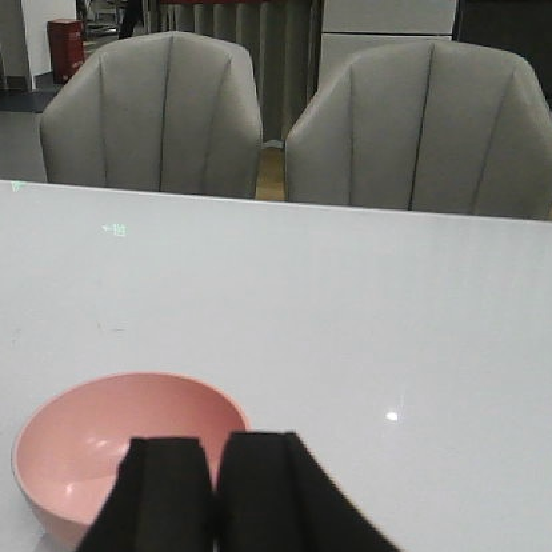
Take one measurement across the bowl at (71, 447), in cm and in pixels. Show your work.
Actual size ≈ 12.9 cm
Opposite edges: (23, 491), (222, 394)
Apparent size = sqrt((222 - 23)^2 + (491 - 394)^2) = 221 px
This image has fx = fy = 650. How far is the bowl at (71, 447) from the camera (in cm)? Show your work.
Distance from the camera = focal length * actual size / apparent size = 650 * 12.9 / 221 = 37.9 cm
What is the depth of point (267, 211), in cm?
87.1
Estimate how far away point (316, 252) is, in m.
0.744
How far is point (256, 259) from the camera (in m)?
0.732
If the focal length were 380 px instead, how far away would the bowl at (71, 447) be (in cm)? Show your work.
Distance from the camera = focal length * actual size / apparent size = 380 * 12.9 / 221 = 22.2 cm
